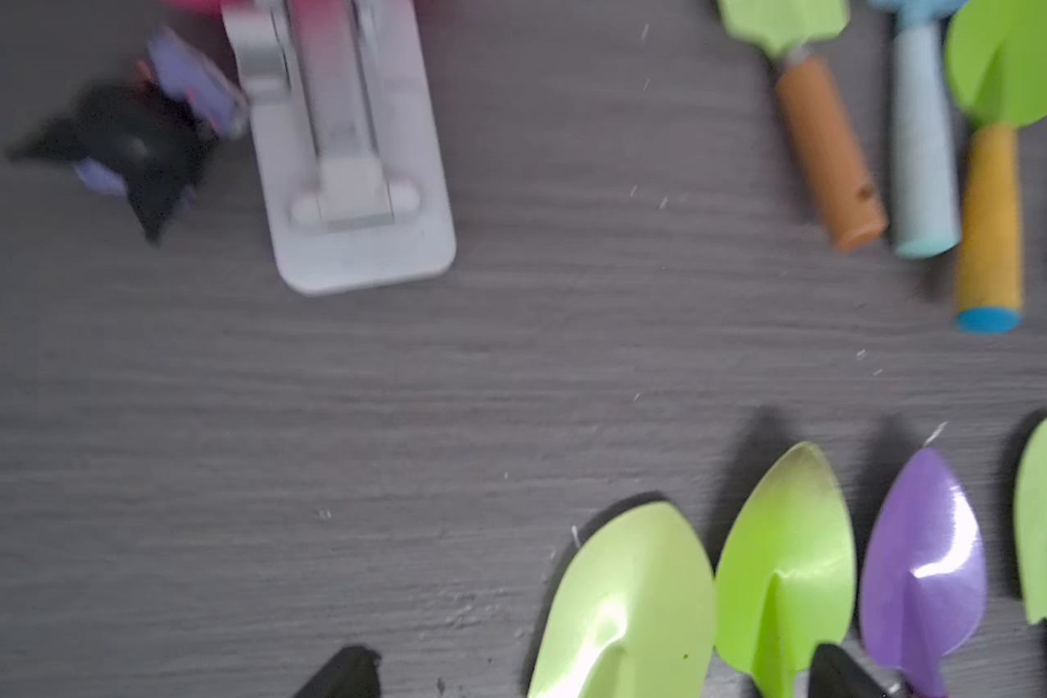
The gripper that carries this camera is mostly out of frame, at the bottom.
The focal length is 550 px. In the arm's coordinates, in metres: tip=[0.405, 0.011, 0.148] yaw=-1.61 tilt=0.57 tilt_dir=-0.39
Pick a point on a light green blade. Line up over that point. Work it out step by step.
Light green blade: at (633, 616)
Going straight down, the gripper lands at: (512, 523)
Gap right in the picture ≈ 0.051 m
Gap up in the picture ≈ -0.039 m
Picture right, in the arm's axes = (cos(yaw), sin(yaw)) = (cos(-1.61), sin(-1.61)) = (-0.039, -0.999)
Picture up, in the arm's axes = (-sin(yaw), cos(yaw)) = (0.999, -0.039)
Move = gap right * picture right + gap up * picture up = 0.051 * (-0.039, -0.999) + (-0.039) * (0.999, -0.039) = (-0.041, -0.049) m
New position = tip + move = (0.405, 0.011) + (-0.041, -0.049) = (0.364, -0.038) m
Length of the move = sqrt((-0.041)^2 + (-0.049)^2) = 0.064 m
Lined up before the move (within 0.02 m)? 0.064 >= 0.02, so no
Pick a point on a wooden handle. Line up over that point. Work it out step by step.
Wooden handle: at (830, 156)
Going straight down, the gripper lands at: (512, 523)
Gap right in the picture ≈ 0.132 m
Gap up in the picture ≈ 0.142 m
Picture right, in the arm's axes = (cos(yaw), sin(yaw)) = (cos(-1.61), sin(-1.61)) = (-0.039, -0.999)
Picture up, in the arm's axes = (-sin(yaw), cos(yaw)) = (0.999, -0.039)
Move = gap right * picture right + gap up * picture up = 0.132 * (-0.039, -0.999) + 0.142 * (0.999, -0.039) = (0.137, -0.137) m
New position = tip + move = (0.405, 0.011) + (0.137, -0.137) = (0.542, -0.126) m
Length of the move = sqrt(0.137^2 + (-0.137)^2) = 0.194 m
Lined up before the move (within 0.02 m)? 0.194 >= 0.02, so no
